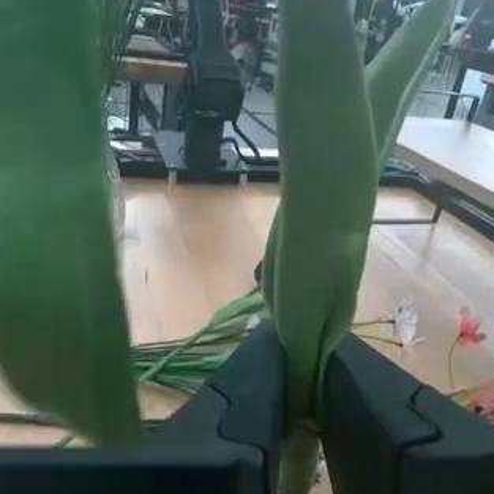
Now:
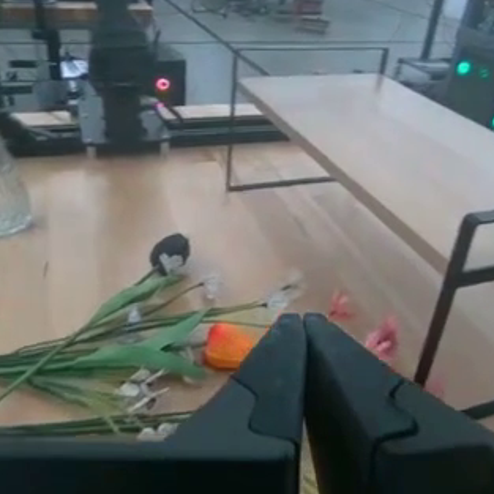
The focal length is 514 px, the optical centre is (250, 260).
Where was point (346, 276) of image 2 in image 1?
[449, 309]
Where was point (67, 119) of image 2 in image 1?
[141, 148]
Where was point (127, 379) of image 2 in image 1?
hidden
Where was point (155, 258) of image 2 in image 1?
[259, 274]
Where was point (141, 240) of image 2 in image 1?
[237, 258]
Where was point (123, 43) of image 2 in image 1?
[218, 75]
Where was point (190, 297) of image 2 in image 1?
hidden
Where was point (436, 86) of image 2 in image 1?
hidden
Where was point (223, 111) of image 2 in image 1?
hidden
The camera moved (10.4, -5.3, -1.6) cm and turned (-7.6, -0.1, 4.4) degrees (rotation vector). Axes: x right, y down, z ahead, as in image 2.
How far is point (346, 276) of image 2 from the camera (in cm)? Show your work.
Match in image 1: (449, 309)
Lens distortion: small
Corrected for the turn = (449, 309) rotated by (7.6, 0.1, -4.4) degrees = (450, 225)
Disparity in x = 450 - 346 = 104 px
Pixels from centre = 450 - 250 = 200 px
Depth = (focal length * move right - pixels from centre * move ahead) / disparity = (514 * 10.4 - 200 * (-1.6)) / 104 = (5345.6 - (-320)) / 104 = 5665.6 / 104 = 54.5 cm
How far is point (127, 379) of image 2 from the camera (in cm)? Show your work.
Match in image 1: hidden, so can't triangulate
Depth by eye ≈ 39.4 cm
